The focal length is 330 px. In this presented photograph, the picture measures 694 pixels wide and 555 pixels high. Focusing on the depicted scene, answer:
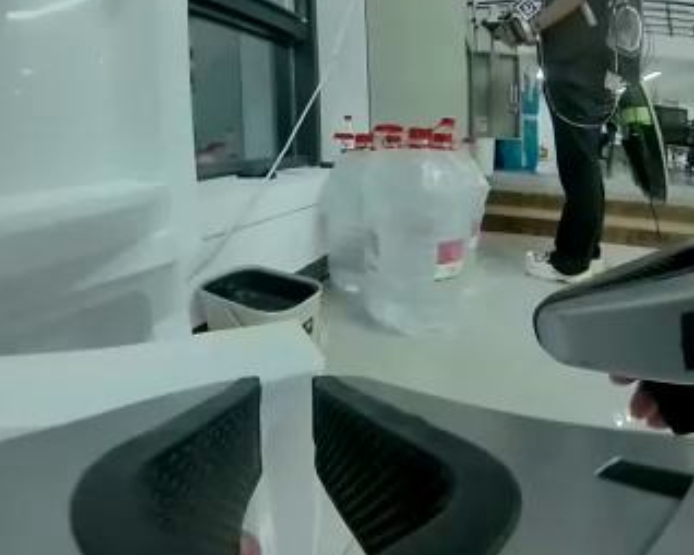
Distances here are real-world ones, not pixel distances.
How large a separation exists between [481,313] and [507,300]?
0.139 meters

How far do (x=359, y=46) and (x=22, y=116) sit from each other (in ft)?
4.663

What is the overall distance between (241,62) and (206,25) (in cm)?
26.6

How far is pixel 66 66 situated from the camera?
12.7 cm

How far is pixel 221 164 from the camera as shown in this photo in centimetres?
103.3

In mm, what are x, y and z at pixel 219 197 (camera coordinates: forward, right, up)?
(698, -291, 180)

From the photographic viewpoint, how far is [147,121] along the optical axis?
173 mm

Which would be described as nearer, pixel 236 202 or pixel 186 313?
pixel 186 313

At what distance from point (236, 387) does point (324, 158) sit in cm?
147.5

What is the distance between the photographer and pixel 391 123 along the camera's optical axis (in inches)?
51.12

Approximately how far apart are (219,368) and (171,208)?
0.133 metres

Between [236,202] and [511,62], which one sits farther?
[511,62]

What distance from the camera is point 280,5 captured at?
1.057 meters

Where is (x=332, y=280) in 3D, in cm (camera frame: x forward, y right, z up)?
(111.7, -4.7, -1.2)

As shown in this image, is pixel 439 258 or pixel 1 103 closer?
pixel 1 103

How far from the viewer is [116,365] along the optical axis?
0.348 feet

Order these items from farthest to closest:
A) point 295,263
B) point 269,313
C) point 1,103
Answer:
point 295,263 → point 269,313 → point 1,103

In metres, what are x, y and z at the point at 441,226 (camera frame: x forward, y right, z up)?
(0.767, 0.223, 0.115)

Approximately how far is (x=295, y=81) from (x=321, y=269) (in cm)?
93.2

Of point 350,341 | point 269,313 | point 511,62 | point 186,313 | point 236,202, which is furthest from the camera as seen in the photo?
point 511,62

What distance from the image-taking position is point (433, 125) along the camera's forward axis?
49.08 inches

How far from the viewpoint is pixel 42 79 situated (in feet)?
0.385

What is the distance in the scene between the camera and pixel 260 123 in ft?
4.765
